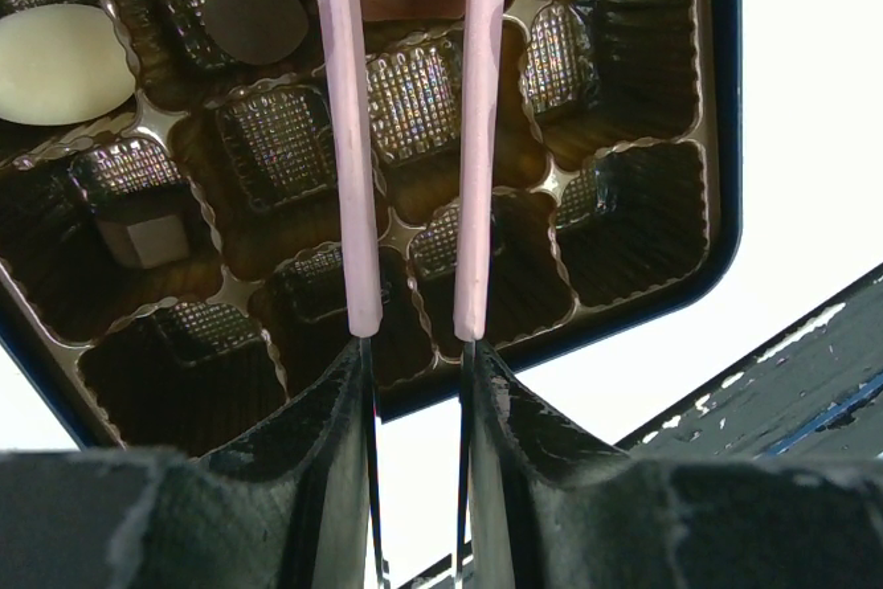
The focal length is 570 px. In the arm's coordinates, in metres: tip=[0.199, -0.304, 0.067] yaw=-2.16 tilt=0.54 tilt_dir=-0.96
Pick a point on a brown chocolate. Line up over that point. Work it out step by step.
Brown chocolate: at (256, 23)
Where the gripper would land: (411, 325)
Error right in the picture ≈ -0.035 m
Error up in the picture ≈ 0.079 m
Picture right, in the arm's axes = (cos(yaw), sin(yaw)) = (cos(-2.16), sin(-2.16)) = (-0.556, -0.831)
Picture up, in the arm's axes = (-sin(yaw), cos(yaw)) = (0.831, -0.556)
Move = error right · picture right + error up · picture up = -0.035 · (-0.556, -0.831) + 0.079 · (0.831, -0.556) = (0.085, -0.015) m
Target = tip + move = (0.199, -0.304) + (0.085, -0.015) = (0.284, -0.319) m
Distance to move = √(0.085² + (-0.015)²) = 0.086 m
Lined up already (within 0.02 m)? 0.086 ≥ 0.02, so no
